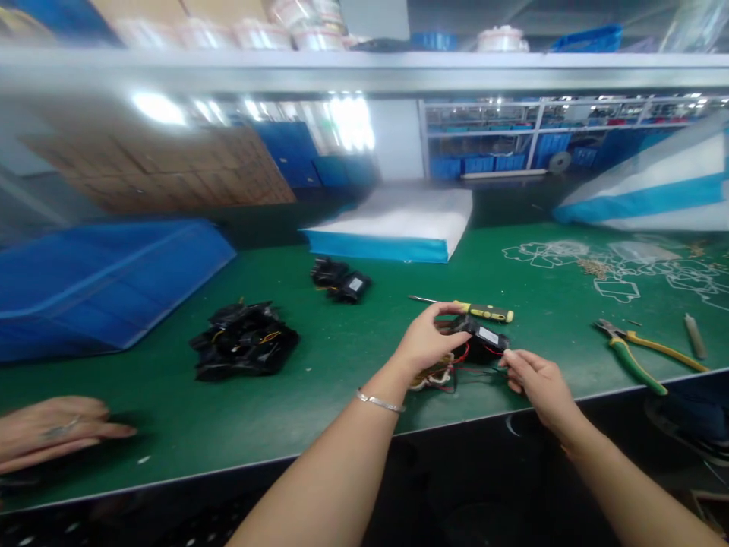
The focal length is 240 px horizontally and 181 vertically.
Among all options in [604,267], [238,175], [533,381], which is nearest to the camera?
[533,381]

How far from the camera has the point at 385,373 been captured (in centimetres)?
27.8

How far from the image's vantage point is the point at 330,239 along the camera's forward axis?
0.702 metres

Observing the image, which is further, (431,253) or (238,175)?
(238,175)

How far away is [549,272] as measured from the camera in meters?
0.467

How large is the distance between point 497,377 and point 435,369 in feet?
0.303

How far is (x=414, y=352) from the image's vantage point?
0.924ft

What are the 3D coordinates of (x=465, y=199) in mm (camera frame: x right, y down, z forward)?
(346, -350, 783)

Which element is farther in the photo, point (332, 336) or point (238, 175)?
point (238, 175)

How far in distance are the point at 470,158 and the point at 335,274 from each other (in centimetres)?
420.5

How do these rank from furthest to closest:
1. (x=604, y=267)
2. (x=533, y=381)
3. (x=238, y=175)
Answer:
(x=238, y=175) > (x=604, y=267) > (x=533, y=381)

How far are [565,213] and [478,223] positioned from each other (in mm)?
3694

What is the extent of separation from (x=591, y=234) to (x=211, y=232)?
1.062m

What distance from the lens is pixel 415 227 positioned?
61.5 cm

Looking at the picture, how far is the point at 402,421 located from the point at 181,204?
8.808ft

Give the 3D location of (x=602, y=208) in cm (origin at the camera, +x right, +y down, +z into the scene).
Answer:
(68.6, -26.3, 53.6)

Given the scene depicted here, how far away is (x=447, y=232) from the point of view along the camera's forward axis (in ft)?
1.835

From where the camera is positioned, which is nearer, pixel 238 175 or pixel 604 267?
pixel 604 267

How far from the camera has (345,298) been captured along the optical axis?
52.6cm

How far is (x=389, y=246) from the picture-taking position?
62.2cm

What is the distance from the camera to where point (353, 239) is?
664mm

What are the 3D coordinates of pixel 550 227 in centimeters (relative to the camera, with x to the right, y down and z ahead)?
(60.8, -21.0, 66.2)

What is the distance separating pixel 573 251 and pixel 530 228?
0.213 meters
